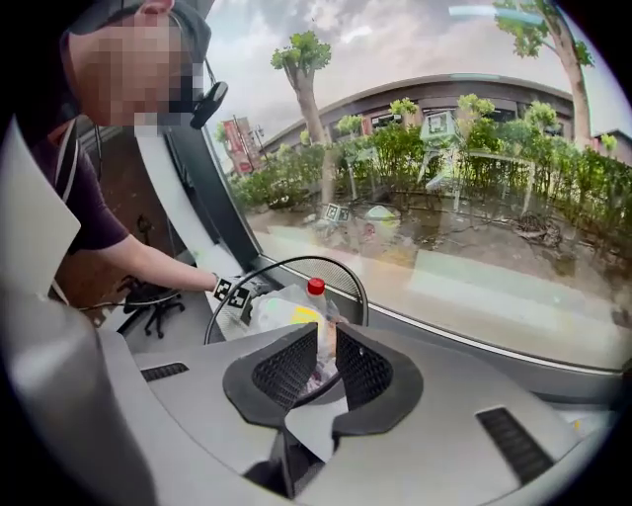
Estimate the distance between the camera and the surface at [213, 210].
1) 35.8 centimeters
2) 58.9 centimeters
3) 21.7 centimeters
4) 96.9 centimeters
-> 2) 58.9 centimeters
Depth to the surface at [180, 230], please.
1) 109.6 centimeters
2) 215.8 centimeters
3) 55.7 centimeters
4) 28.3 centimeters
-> 1) 109.6 centimeters
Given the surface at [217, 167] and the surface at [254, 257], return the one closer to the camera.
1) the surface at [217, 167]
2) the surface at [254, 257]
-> 1) the surface at [217, 167]
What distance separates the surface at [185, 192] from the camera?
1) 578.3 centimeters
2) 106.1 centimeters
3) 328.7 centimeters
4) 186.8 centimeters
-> 2) 106.1 centimeters
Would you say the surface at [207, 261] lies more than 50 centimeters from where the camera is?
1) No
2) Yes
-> 2) Yes
